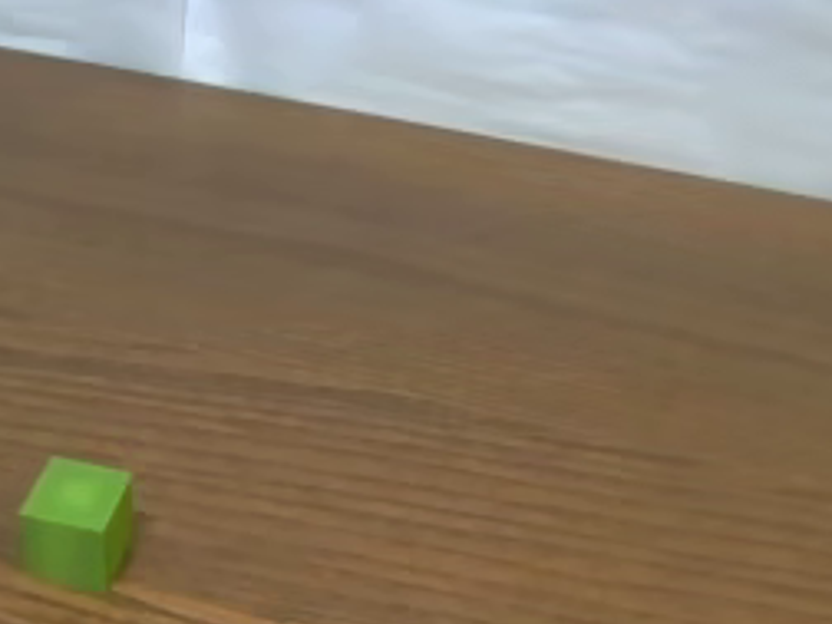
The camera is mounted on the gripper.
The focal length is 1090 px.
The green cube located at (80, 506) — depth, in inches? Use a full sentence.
In camera coordinates, the green cube located at (80, 506) has a depth of 12.6 inches.
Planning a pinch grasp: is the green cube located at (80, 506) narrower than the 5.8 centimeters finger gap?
Yes
